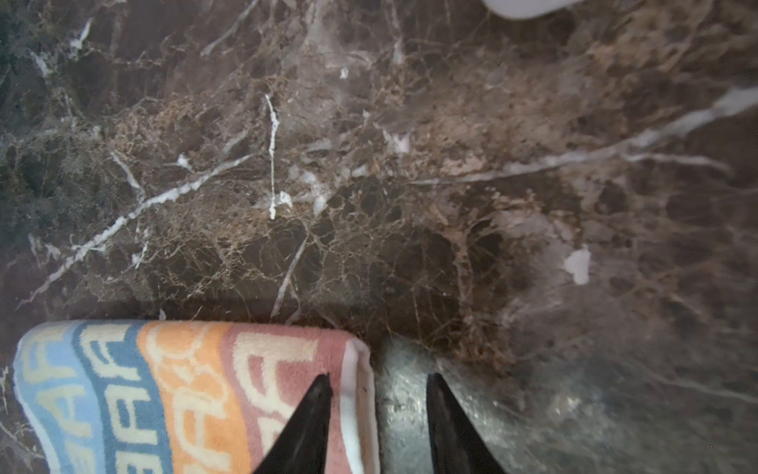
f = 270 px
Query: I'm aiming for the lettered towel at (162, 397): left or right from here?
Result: Left!
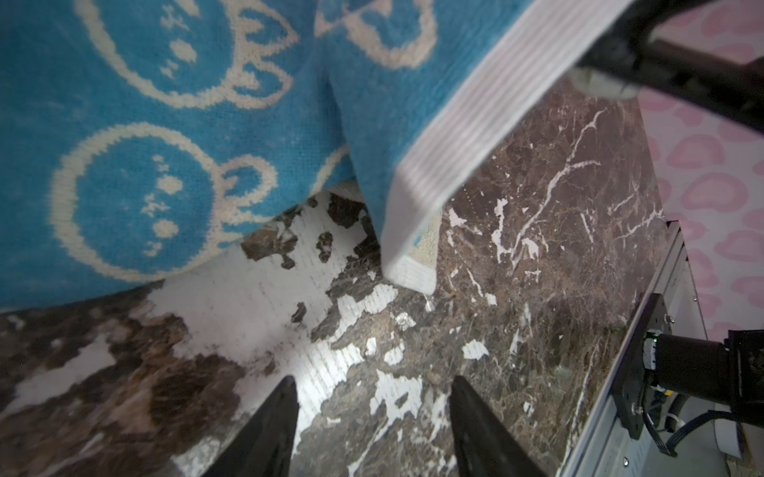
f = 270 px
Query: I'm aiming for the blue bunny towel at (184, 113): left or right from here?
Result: Left!
